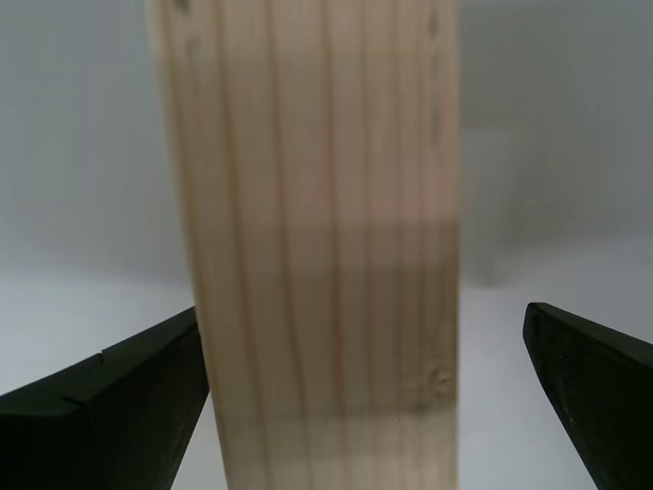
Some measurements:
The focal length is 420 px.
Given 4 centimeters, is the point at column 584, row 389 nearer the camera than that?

Nope.

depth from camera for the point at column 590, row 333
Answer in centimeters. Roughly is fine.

~8 centimeters.

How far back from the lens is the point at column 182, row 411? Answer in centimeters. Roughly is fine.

~9 centimeters.

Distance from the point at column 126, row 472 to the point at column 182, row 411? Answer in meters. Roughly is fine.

~0.02 meters.

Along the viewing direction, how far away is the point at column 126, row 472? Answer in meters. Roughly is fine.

~0.07 meters.

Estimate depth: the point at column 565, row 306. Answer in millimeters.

~126 millimeters.

